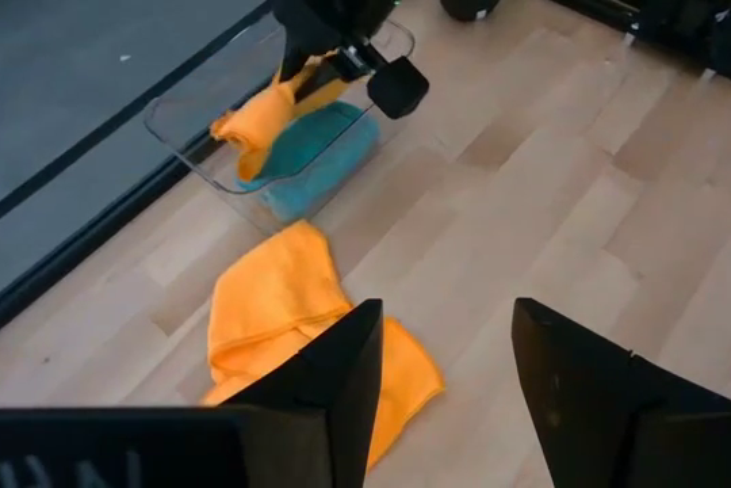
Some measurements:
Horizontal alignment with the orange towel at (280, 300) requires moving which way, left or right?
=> Left
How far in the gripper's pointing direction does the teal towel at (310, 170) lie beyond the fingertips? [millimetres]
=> Roughly 339 millimetres
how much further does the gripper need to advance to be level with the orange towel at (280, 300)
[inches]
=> Roughly 10.9 inches
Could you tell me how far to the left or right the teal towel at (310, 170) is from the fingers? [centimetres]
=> 10.6 centimetres left
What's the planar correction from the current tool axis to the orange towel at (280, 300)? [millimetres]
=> 130 millimetres left / 132 millimetres down
